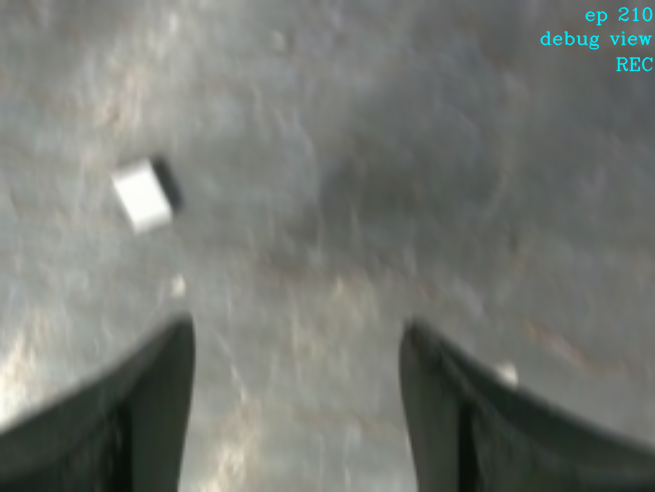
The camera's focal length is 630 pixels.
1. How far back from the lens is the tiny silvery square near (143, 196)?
Around 165 mm
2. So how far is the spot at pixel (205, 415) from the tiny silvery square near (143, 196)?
Around 74 mm
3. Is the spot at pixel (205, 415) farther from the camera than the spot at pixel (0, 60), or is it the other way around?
The spot at pixel (205, 415)
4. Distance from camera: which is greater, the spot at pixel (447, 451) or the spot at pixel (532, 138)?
The spot at pixel (532, 138)
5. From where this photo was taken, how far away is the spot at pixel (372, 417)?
Around 192 mm
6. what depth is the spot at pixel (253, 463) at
Around 202 mm
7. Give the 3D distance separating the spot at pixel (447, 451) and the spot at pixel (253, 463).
Around 113 mm
